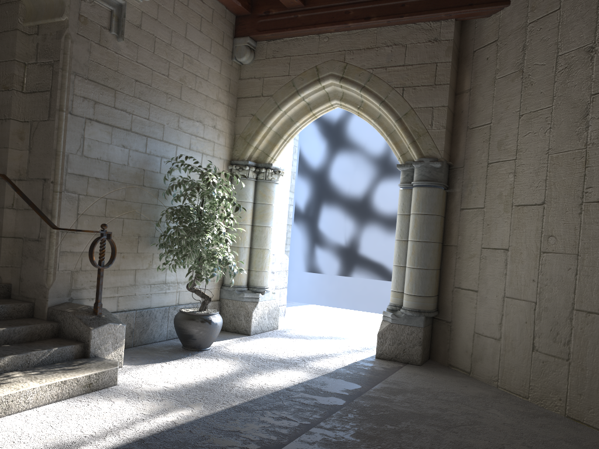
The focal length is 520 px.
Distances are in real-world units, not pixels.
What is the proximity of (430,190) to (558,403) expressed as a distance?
6.25 feet

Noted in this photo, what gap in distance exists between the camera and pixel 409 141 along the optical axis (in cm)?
449

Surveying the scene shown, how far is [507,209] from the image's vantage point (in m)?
3.90

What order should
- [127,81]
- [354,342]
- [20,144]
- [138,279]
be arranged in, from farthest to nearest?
[354,342], [138,279], [127,81], [20,144]

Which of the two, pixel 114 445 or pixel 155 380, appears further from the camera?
pixel 155 380

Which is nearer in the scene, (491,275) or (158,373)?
(158,373)

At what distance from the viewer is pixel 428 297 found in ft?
14.5

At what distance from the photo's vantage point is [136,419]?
104 inches

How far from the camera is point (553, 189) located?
3496 millimetres

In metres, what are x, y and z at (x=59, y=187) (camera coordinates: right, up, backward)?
(-1.62, 0.41, -3.51)

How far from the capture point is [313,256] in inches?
273

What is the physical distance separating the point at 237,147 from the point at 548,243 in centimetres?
308

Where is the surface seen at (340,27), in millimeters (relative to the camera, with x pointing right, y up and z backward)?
(375, 2013, -4707)

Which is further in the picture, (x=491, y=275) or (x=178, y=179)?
(x=178, y=179)

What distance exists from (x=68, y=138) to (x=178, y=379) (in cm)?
179

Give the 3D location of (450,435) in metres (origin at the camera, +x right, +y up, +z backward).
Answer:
(0.80, -1.00, -2.76)

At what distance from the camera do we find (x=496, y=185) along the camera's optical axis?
4025mm

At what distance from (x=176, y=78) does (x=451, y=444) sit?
3.56 meters

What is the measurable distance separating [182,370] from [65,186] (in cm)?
150

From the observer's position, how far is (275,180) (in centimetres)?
533

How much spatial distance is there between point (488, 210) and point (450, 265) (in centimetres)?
64

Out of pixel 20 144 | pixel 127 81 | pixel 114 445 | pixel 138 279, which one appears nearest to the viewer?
pixel 114 445

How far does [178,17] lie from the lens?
14.5ft
